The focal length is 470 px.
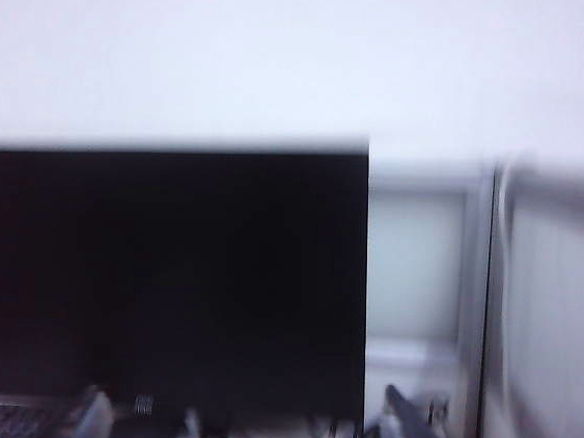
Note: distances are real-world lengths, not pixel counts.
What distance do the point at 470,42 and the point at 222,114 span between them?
365 millimetres

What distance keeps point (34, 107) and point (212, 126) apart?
0.929ft

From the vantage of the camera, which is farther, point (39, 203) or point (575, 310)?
point (39, 203)

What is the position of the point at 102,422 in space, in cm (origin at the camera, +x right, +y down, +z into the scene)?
(-3.8, 4.1, 9.7)

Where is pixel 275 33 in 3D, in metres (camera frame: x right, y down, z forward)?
(-0.024, -0.267, 0.677)

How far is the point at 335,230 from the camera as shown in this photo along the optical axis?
1.758ft

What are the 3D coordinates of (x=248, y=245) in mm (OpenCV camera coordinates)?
(-51, 31, 551)

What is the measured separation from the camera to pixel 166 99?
708 millimetres

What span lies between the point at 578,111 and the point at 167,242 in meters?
0.575

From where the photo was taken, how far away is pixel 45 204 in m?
0.576

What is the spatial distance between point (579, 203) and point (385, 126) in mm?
285

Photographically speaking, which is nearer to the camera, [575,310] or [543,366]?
[575,310]

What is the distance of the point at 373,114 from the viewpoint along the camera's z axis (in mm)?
678

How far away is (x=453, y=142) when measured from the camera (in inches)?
26.43

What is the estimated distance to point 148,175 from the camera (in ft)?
1.817

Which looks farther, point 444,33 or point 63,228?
point 444,33

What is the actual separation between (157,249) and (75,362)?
0.188 m

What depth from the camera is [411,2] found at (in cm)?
65.1

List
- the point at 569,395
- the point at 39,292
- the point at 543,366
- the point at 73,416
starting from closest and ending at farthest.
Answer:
the point at 73,416 < the point at 569,395 < the point at 543,366 < the point at 39,292

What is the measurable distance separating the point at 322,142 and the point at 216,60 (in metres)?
0.197

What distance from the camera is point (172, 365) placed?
587mm

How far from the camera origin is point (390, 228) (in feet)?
2.298

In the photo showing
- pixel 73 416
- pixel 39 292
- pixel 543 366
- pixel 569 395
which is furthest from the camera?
pixel 39 292
